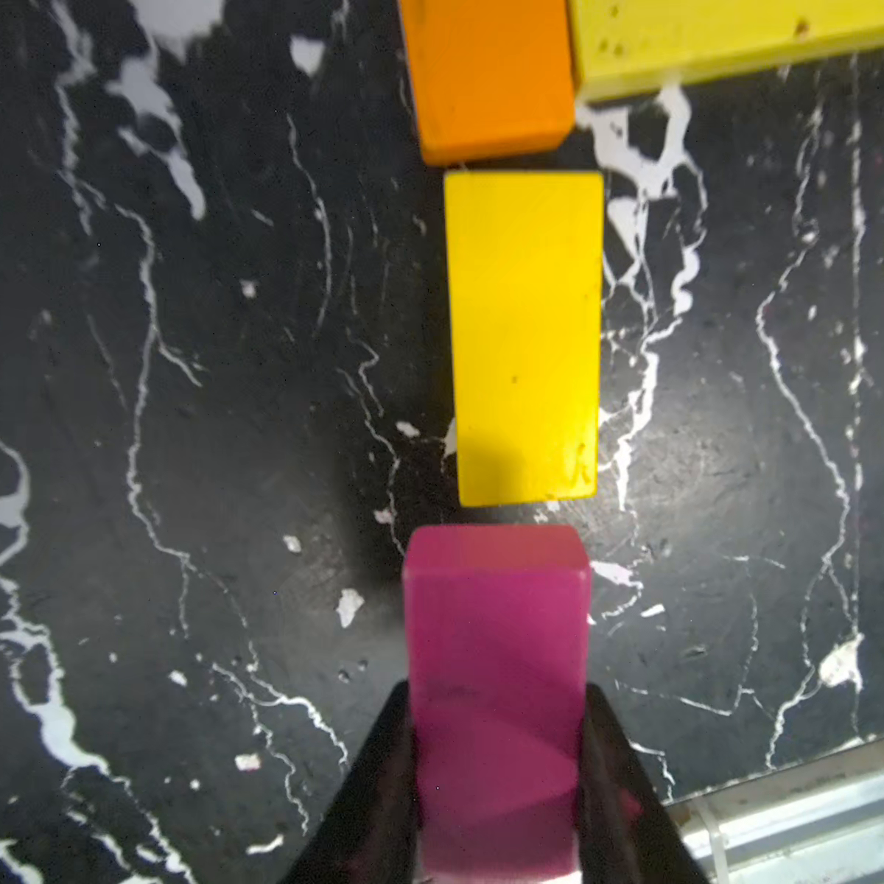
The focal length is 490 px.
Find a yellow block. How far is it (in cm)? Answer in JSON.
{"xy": [524, 219], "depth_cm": 9.1}
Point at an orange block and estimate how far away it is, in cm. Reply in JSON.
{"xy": [489, 50], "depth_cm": 8.5}
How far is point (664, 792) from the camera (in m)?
0.148
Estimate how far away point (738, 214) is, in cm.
11.0
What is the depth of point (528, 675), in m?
0.077
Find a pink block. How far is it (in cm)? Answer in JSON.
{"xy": [494, 581], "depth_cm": 7.2}
